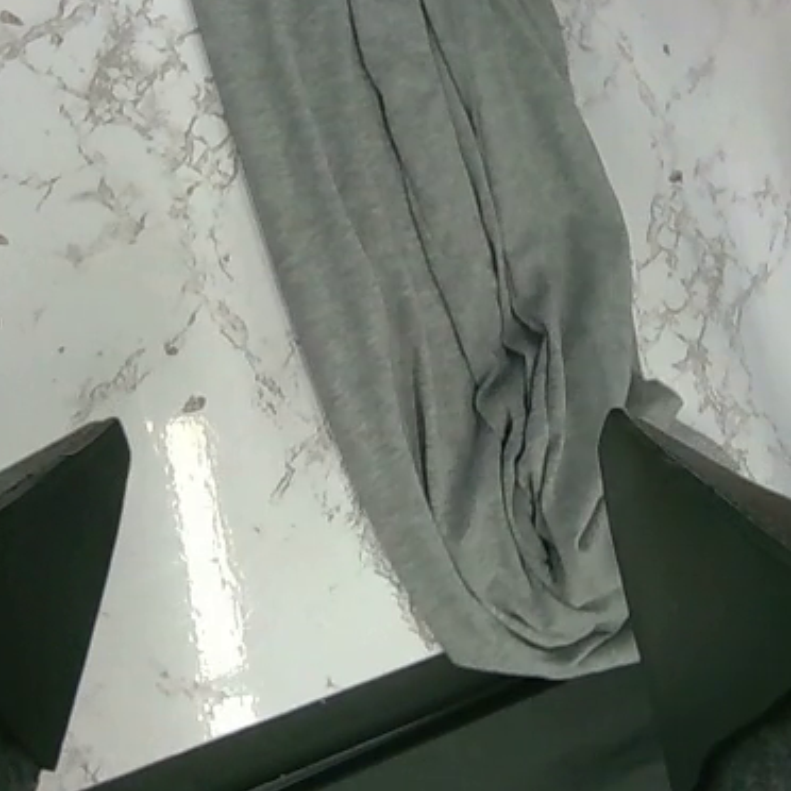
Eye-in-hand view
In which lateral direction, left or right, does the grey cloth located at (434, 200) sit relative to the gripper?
right
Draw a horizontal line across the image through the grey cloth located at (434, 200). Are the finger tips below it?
yes
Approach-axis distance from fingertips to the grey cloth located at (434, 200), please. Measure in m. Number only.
0.238
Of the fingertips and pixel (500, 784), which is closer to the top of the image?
the fingertips
